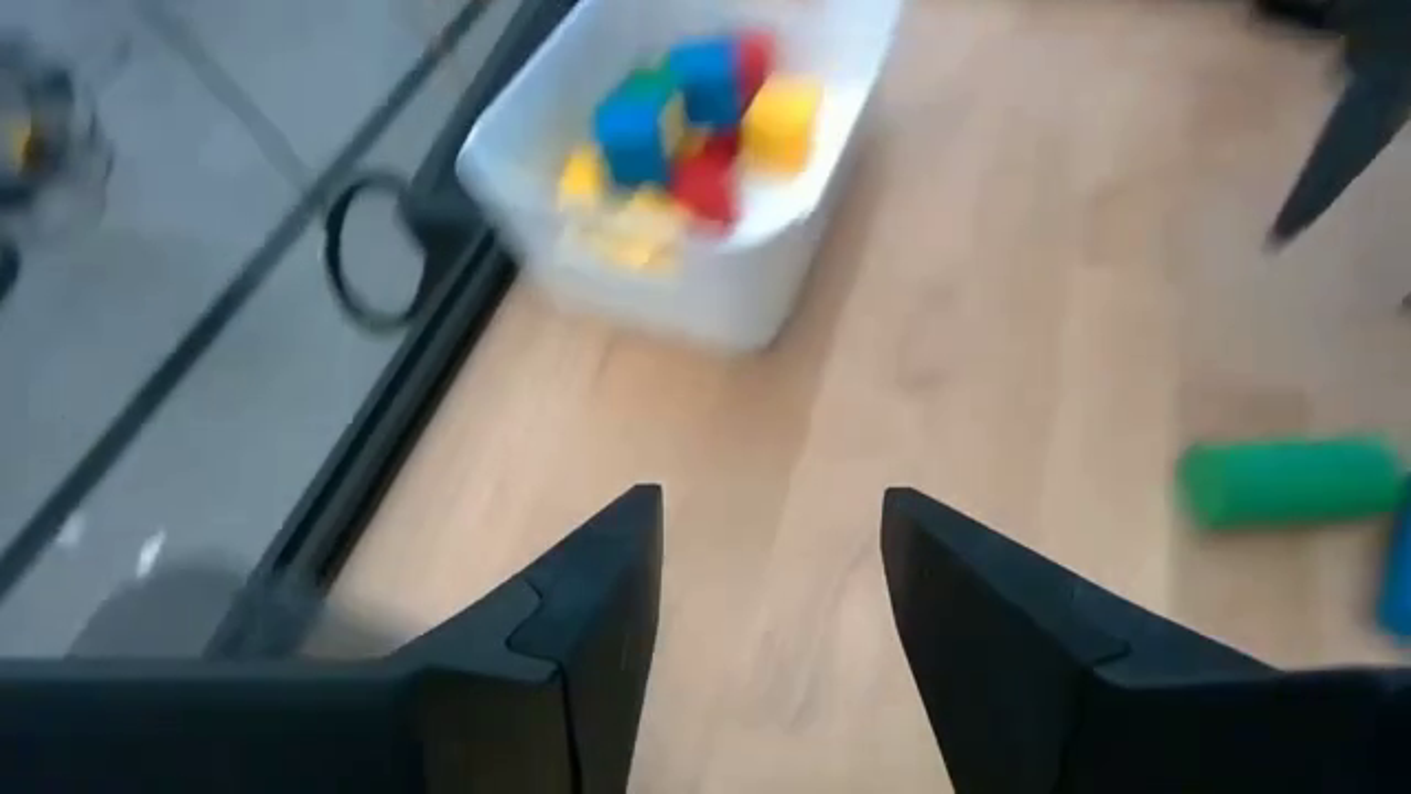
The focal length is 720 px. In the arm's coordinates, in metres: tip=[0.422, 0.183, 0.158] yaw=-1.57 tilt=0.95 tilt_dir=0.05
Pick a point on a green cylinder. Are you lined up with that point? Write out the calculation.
Green cylinder: at (1282, 481)
Spot straight below the gripper: (779, 727)
Error right in the picture ≈ 0.176 m
Error up in the picture ≈ 0.069 m
Picture right, in the arm's axes = (cos(yaw), sin(yaw)) = (cos(-1.57), sin(-1.57)) = (0.001, -1.000)
Picture up, in the arm's axes = (-sin(yaw), cos(yaw)) = (1.000, 0.001)
Move = error right · picture right + error up · picture up = 0.176 · (0.001, -1.000) + 0.069 · (1.000, 0.001) = (0.069, -0.176) m
Target = tip + move = (0.422, 0.183) + (0.069, -0.176) = (0.491, 0.007) m
Distance to move = √(0.069² + (-0.176)²) = 0.189 m
Lined up (within 0.02 m)? 0.189 ≥ 0.02, so no
